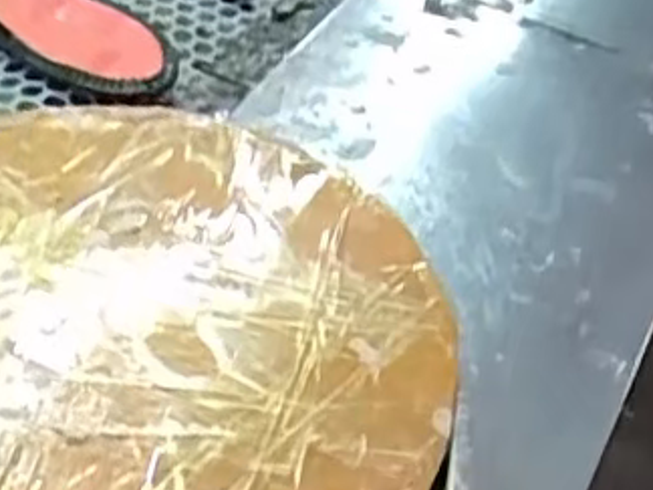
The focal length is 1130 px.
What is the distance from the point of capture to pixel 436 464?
0.366 m

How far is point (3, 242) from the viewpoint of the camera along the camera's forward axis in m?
0.413

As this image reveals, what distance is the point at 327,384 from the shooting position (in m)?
0.382

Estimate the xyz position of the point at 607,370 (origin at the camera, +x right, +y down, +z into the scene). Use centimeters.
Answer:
(12.2, 5.4, 48.9)

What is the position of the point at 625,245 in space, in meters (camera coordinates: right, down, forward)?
(0.150, 0.000, 0.564)

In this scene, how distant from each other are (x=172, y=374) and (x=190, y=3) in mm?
356

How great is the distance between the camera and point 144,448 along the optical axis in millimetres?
358

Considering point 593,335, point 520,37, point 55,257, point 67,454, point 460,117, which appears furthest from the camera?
point 520,37

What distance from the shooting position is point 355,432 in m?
0.369

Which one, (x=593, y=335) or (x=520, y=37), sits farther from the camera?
(x=520, y=37)

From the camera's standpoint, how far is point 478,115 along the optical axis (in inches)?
24.02

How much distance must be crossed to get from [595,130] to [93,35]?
279 mm

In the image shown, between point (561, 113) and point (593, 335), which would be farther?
point (561, 113)

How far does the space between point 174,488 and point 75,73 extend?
0.304 m

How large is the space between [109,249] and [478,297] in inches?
6.87

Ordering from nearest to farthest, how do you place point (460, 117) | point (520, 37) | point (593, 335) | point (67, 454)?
point (67, 454), point (593, 335), point (460, 117), point (520, 37)

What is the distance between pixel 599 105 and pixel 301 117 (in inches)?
6.63

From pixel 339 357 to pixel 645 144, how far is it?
0.979ft

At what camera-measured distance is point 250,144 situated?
0.462 metres

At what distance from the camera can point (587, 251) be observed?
1.780 feet

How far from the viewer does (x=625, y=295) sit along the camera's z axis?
0.532m

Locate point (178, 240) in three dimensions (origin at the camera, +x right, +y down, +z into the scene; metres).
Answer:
(-0.054, -0.002, 0.418)
